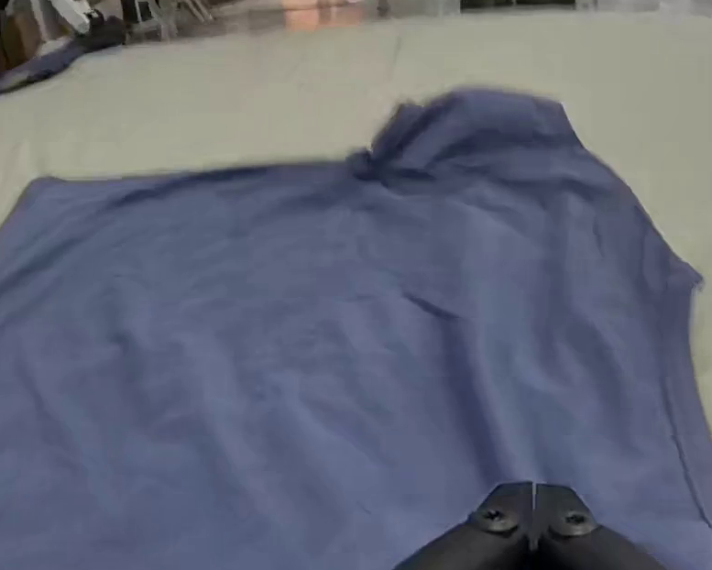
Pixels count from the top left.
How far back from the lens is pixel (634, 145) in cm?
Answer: About 41.7 centimeters.
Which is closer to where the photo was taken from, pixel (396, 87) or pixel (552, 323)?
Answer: Pixel (552, 323) is nearer the lens.
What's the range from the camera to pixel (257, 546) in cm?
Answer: Pixel (257, 546) sits about 22.7 centimeters away.
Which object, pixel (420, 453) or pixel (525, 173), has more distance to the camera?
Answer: My answer is pixel (525, 173).
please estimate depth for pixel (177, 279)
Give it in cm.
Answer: About 40.3 centimeters from the camera.
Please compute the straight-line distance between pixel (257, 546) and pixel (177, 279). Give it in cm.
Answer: Estimated: 23.2 centimeters.
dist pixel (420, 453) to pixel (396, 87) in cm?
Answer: Close to 48.3 centimeters.
